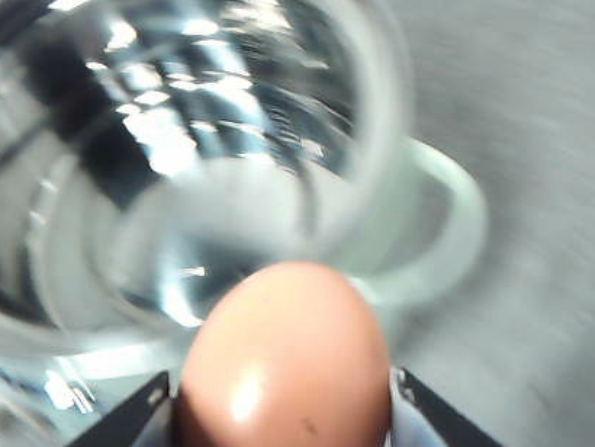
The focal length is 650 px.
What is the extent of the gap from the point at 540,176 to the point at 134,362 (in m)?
0.266

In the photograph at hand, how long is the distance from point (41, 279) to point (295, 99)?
16.5 centimetres

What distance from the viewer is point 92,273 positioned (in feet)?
1.181

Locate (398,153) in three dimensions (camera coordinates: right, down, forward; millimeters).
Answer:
(38, -26, 249)

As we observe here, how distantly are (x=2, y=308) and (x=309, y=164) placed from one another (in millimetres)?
181

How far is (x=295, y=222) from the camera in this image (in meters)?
0.368

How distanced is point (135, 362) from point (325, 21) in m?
0.171

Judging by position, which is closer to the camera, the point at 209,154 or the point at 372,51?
the point at 372,51

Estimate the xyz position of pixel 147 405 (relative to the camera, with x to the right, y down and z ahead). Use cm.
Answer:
(-2.5, 3.1, 10.9)

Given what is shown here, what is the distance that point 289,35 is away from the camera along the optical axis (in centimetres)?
33.4

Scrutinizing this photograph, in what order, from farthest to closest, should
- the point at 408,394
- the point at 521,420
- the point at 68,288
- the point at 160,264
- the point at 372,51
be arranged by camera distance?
the point at 160,264, the point at 68,288, the point at 521,420, the point at 372,51, the point at 408,394

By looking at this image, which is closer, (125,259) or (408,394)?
(408,394)

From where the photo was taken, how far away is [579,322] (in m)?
0.339

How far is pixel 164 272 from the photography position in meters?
0.368

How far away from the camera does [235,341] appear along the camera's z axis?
0.381 feet

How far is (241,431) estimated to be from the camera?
107 millimetres

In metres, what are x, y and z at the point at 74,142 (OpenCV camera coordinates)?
(-0.130, -0.047, 0.382)

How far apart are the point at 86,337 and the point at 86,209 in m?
0.160

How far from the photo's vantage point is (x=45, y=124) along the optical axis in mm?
369

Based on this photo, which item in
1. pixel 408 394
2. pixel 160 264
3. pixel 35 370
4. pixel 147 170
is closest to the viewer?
pixel 408 394

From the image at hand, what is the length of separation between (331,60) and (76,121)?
6.25 inches

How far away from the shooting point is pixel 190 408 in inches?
4.55

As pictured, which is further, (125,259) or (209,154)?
(209,154)
